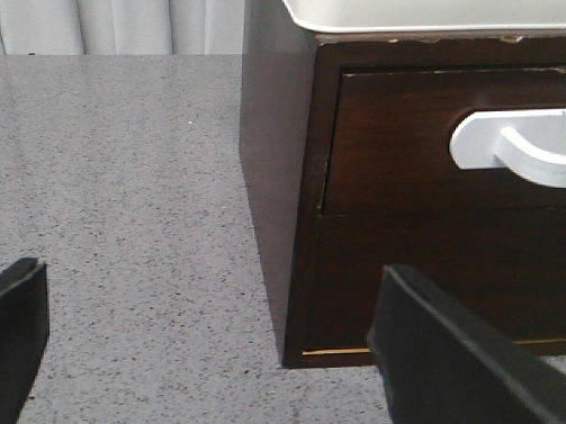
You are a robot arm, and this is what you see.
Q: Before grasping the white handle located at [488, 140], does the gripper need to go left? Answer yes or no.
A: no
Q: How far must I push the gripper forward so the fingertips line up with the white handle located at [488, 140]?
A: about 0.147 m
